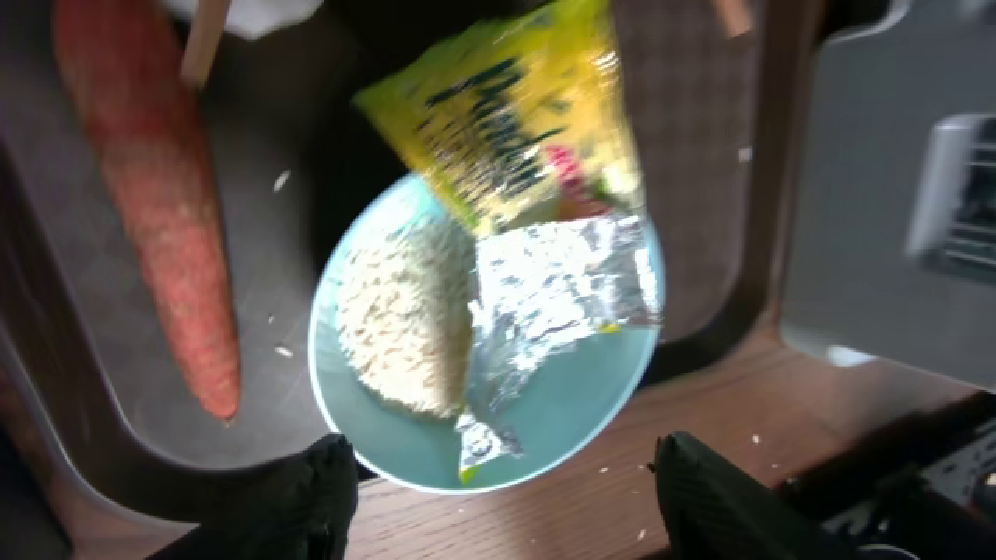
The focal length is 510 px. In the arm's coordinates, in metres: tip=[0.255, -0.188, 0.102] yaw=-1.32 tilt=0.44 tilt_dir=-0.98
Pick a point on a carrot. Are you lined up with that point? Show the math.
Carrot: at (115, 41)
Going straight down, the gripper lands at: (389, 297)
Error right in the image ≈ -0.063 m
Error up in the image ≈ 0.079 m
Image right, in the arm's axes = (cos(yaw), sin(yaw)) = (cos(-1.32), sin(-1.32)) = (0.248, -0.969)
Image up, in the arm's axes = (-sin(yaw), cos(yaw)) = (0.969, 0.248)
Move = error right · image right + error up · image up = -0.063 · (0.248, -0.969) + 0.079 · (0.969, 0.248) = (0.061, 0.081) m
Goal = tip + move = (0.255, -0.188) + (0.061, 0.081) = (0.316, -0.107) m
Distance to move = √(0.061² + 0.081²) = 0.101 m
Lined up (within 0.02 m)? 0.101 ≥ 0.02, so no
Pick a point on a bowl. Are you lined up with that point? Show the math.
Bowl: at (579, 389)
Going straight down, the gripper lands at: (389, 297)
Error right in the image ≈ 0.066 m
Error up in the image ≈ -0.040 m
Image right, in the arm's axes = (cos(yaw), sin(yaw)) = (cos(-1.32), sin(-1.32)) = (0.248, -0.969)
Image up, in the arm's axes = (-sin(yaw), cos(yaw)) = (0.969, 0.248)
Move = error right · image right + error up · image up = 0.066 · (0.248, -0.969) + (-0.040) · (0.969, 0.248) = (-0.022, -0.074) m
Goal = tip + move = (0.255, -0.188) + (-0.022, -0.074) = (0.233, -0.262) m
Distance to move = √((-0.022)² + (-0.074)²) = 0.077 m
Lined up (within 0.02 m)? 0.077 ≥ 0.02, so no
